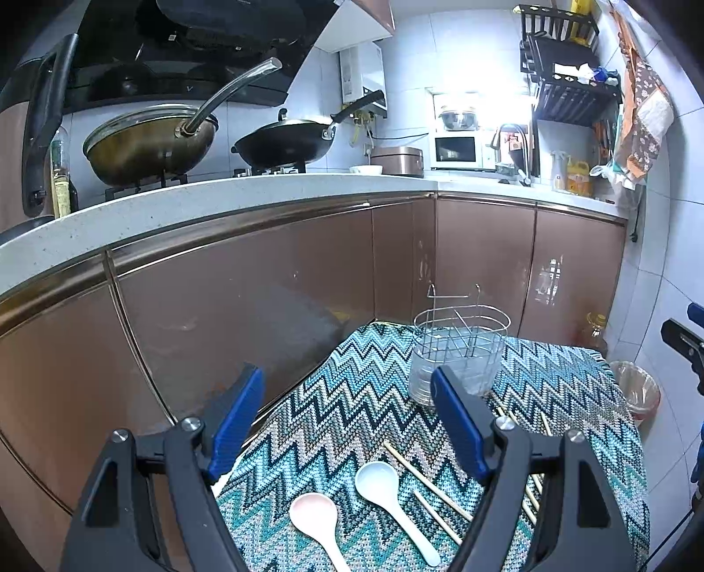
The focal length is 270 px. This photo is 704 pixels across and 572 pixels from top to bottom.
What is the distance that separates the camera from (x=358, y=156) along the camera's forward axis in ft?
4.97

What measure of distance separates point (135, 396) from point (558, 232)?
52.38 inches

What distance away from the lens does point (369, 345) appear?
55.4 cm

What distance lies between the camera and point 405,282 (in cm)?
90.9

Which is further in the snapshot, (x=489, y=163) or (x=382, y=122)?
(x=382, y=122)

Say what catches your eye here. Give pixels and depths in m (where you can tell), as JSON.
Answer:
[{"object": "pink spoon", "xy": [315, 519], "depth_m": 0.211}, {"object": "zigzag cloth", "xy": [352, 423], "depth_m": 0.362}, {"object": "white spoon", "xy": [387, 493], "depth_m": 0.243}, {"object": "white counter", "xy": [220, 203], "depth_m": 0.304}, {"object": "lined bin", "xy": [636, 390]}, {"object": "wire utensil holder", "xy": [458, 348]}]

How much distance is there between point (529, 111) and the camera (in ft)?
3.41

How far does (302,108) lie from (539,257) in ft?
4.24

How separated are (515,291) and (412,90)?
1438 millimetres

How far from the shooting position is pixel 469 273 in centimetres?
114.0

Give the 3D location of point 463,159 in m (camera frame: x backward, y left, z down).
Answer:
(-1.394, -0.701, -0.834)

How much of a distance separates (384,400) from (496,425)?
0.35m

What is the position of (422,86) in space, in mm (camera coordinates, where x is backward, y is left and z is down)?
(-1350, -491, -1395)

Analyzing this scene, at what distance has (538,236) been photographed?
2.944 feet

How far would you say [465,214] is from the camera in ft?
3.46

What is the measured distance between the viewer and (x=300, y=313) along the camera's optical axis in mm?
489

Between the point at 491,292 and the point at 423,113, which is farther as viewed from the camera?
the point at 423,113

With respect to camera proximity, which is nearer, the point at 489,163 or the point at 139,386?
the point at 139,386
